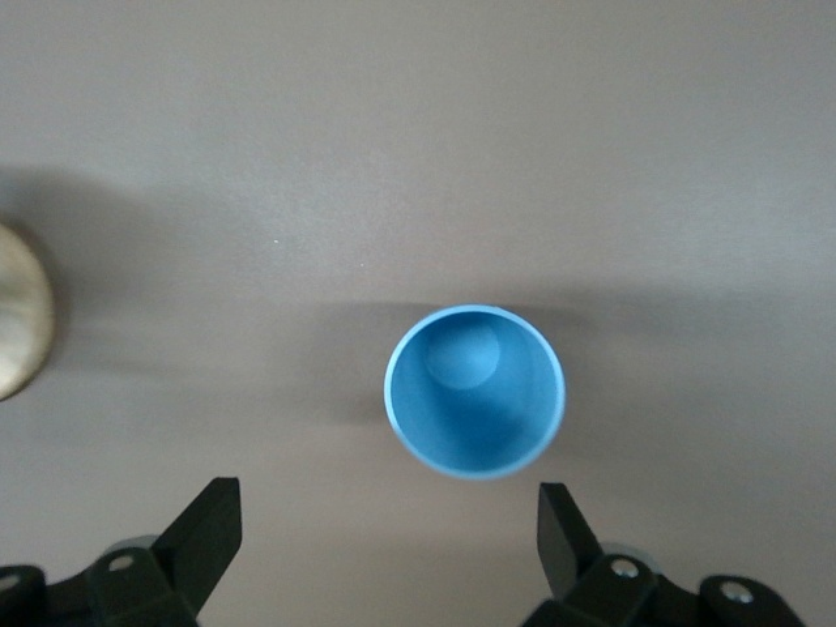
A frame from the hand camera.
gripper tip distance to the cup located at column 474, row 385 (millimeters) = 169
